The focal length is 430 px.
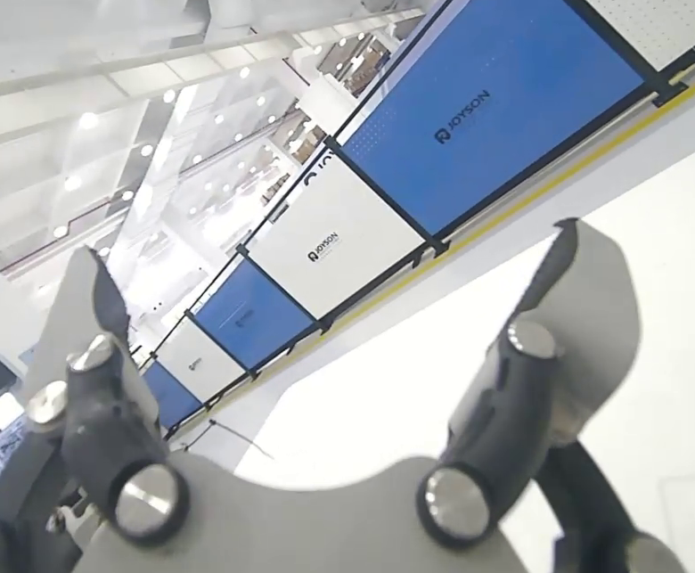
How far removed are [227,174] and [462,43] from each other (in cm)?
647.5

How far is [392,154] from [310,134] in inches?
247.69

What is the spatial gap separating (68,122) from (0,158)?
994mm

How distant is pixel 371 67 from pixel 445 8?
7.42 meters

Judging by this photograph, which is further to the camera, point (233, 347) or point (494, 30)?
point (233, 347)

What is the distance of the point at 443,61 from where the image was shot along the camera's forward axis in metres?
2.04

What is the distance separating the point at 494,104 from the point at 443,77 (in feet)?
1.00

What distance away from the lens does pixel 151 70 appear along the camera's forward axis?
566.3 centimetres

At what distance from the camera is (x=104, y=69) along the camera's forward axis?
5.22 m

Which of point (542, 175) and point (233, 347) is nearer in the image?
point (542, 175)

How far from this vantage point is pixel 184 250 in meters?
7.60

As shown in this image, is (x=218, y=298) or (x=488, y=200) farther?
(x=218, y=298)

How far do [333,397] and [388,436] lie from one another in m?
0.21

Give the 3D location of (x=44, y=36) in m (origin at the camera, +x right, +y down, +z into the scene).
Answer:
(-4.016, -3.325, 4.587)

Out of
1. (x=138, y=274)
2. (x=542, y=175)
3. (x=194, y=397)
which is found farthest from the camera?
(x=138, y=274)

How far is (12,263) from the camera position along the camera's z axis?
678.5 cm

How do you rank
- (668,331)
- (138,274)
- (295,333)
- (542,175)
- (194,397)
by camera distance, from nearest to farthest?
1. (668,331)
2. (542,175)
3. (295,333)
4. (194,397)
5. (138,274)

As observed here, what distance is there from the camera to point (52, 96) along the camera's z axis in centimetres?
472.0

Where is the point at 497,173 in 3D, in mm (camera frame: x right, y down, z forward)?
(876, -674, 2339)

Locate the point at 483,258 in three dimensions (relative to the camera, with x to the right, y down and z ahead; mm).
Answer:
(704, -165, 2142)

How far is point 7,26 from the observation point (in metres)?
4.19

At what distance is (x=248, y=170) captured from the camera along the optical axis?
7794mm

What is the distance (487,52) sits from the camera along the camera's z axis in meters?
1.96
